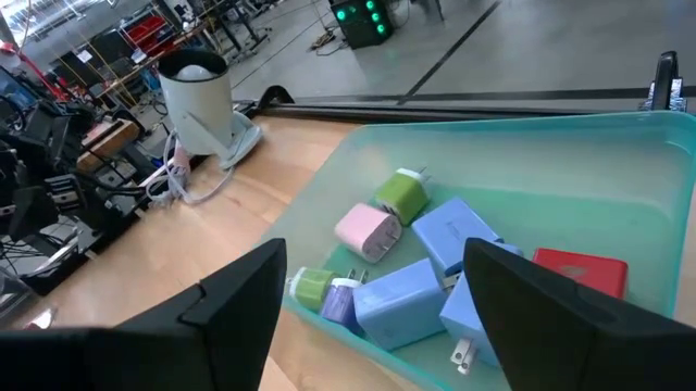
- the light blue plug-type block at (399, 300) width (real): 5 centimeters
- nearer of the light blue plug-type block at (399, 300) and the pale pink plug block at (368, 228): The light blue plug-type block
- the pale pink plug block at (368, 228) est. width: 5 centimeters
